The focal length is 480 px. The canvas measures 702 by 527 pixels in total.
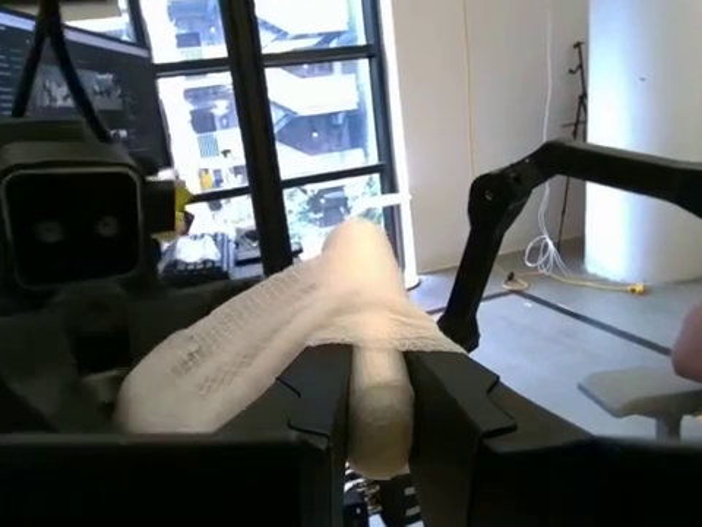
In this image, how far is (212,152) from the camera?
10.395 feet

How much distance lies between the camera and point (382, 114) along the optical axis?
3371mm

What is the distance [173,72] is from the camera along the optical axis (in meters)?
2.976

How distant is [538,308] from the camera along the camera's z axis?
2.932 m

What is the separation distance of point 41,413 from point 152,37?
333.3 cm

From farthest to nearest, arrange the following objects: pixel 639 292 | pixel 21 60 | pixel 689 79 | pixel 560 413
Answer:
pixel 639 292 → pixel 689 79 → pixel 560 413 → pixel 21 60

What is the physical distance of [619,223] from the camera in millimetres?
3057

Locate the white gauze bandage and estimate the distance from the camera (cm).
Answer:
(285, 330), 10.9 cm

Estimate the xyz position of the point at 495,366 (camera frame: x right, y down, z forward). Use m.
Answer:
(0.685, 0.495, 2.307)

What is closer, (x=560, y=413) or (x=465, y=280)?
(x=465, y=280)

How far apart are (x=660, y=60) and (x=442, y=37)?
124.6 cm

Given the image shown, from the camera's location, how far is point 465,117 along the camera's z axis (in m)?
3.331

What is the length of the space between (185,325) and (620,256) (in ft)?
11.266

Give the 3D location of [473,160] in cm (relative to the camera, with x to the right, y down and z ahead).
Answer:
(85.7, -73.0, 342.0)

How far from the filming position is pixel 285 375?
7.7 cm

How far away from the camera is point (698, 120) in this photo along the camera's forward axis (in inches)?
107.38

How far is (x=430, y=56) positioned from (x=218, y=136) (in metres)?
1.510

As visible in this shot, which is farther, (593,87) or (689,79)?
(593,87)
